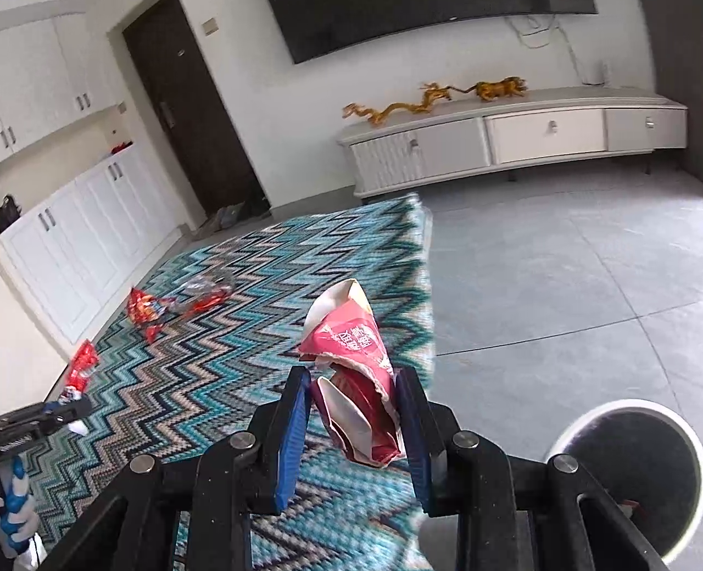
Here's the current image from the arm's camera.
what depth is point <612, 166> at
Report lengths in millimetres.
Somewhere near 1263 mm.

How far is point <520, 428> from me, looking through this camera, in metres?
It's about 0.594 m away.

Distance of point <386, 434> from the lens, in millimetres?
That's 108 mm.

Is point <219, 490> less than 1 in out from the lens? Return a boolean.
False

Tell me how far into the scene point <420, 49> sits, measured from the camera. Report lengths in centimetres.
Estimated at 127.6 cm.

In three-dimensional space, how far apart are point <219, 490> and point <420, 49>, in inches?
I'd say 67.4 in.

